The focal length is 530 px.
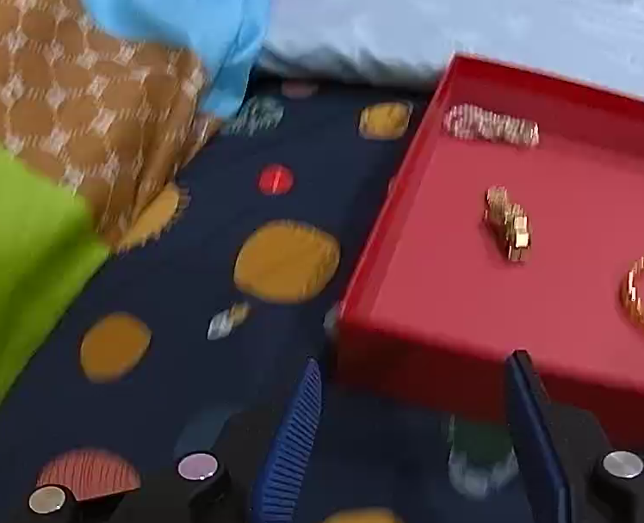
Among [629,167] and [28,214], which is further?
[629,167]

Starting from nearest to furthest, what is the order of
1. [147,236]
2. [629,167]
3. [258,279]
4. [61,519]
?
[61,519] < [258,279] < [147,236] < [629,167]

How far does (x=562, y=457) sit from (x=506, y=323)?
168mm

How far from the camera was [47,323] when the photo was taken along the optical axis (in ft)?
0.778

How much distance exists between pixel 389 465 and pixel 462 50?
30.0 centimetres

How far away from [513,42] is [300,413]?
37.8cm

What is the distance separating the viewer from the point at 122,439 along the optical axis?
199 millimetres

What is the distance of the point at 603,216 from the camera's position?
28.9 cm

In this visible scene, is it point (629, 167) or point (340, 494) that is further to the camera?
point (629, 167)

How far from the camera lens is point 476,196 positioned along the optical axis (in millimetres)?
300

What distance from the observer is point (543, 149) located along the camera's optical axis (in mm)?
335

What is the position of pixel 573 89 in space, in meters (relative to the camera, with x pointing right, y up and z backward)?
(0.168, 0.117, -0.316)

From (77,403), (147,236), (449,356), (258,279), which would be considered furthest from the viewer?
(147,236)

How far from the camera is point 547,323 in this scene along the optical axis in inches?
9.25

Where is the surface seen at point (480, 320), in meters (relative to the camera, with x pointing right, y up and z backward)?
(0.073, -0.028, -0.239)

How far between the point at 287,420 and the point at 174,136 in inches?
9.90

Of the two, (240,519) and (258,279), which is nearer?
(240,519)

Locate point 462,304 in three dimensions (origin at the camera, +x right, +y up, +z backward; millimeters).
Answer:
(66, -21, -245)

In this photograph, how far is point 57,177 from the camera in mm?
248

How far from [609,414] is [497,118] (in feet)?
0.747

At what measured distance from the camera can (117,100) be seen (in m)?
0.292

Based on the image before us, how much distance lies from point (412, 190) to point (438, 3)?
0.240 m

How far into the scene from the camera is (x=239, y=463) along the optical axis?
8.4 centimetres
